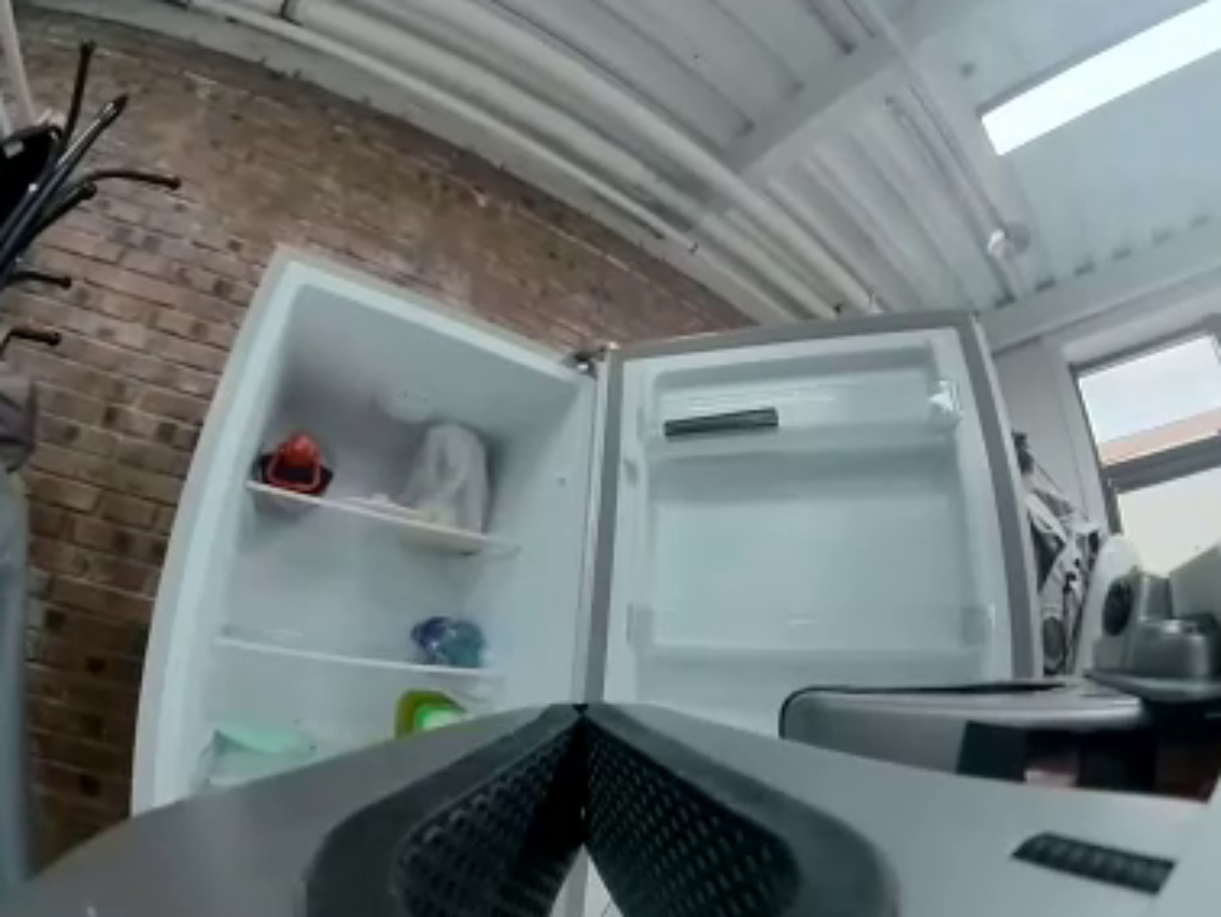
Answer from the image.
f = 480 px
### How wide is the crumpled white bag from the gripper's point of view (cm)? Number only.
14.4

### How far is the crumpled white bag from me, looking through this camera (cm)? Number only.
83.0

